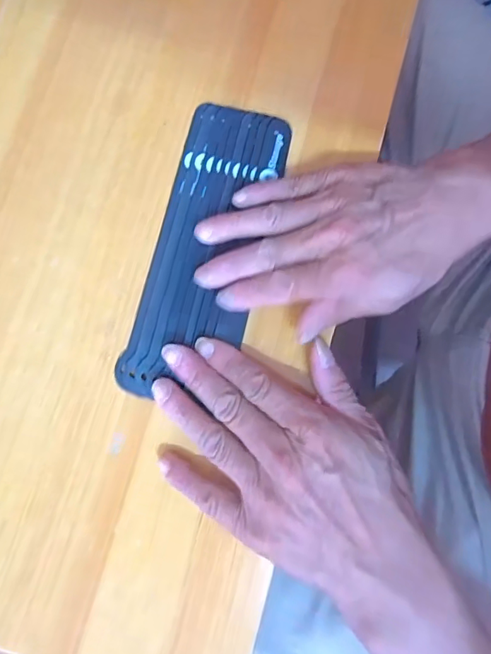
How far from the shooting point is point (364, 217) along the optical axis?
27.5 centimetres

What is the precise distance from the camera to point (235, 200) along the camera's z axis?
302 millimetres

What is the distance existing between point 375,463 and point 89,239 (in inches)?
8.95

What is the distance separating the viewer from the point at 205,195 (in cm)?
31.3

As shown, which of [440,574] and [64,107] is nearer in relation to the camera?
[440,574]

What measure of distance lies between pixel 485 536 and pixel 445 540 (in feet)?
0.085

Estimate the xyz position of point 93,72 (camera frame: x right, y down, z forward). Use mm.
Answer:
(-112, -188, 315)

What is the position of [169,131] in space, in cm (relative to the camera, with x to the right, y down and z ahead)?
(-5.5, -14.1, 31.7)

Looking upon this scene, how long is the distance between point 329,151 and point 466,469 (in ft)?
0.809

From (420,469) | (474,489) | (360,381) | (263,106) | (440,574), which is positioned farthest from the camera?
(360,381)

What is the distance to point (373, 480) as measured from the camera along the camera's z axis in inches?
11.24

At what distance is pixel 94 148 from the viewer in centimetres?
32.1

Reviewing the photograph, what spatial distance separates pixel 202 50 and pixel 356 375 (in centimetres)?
31.1

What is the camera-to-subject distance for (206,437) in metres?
0.302

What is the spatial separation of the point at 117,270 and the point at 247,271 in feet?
0.304

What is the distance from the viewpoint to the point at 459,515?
370 mm

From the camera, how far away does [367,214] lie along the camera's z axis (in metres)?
0.275

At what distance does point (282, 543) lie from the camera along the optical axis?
0.956 feet

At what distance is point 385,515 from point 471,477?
119 millimetres

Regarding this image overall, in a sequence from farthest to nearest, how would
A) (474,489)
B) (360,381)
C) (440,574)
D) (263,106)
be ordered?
(360,381) > (474,489) > (263,106) > (440,574)

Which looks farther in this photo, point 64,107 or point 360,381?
point 360,381

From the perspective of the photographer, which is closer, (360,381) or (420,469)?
(420,469)

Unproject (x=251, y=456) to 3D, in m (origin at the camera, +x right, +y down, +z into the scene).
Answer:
(0.003, 0.069, 0.301)
